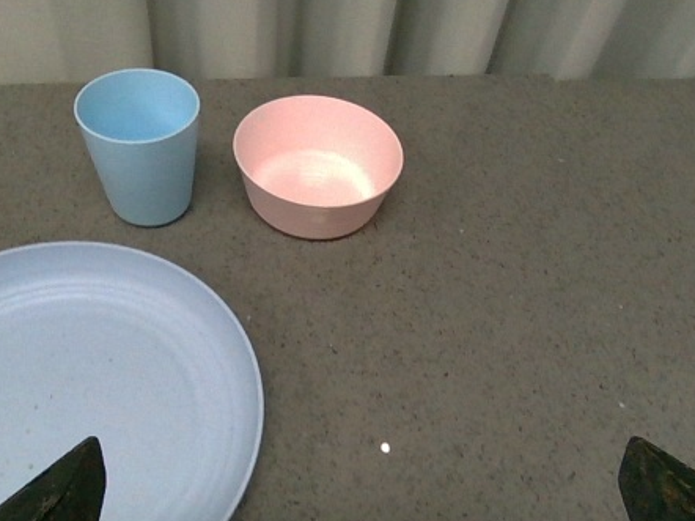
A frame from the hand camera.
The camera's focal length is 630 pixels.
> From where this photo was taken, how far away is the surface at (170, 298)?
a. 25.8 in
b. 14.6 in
b
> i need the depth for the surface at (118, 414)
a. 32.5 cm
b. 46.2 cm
a
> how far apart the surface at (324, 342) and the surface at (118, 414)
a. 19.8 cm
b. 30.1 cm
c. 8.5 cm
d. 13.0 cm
d
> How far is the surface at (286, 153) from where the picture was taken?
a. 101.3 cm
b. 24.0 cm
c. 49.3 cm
c
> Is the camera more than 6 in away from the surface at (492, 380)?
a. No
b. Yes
b
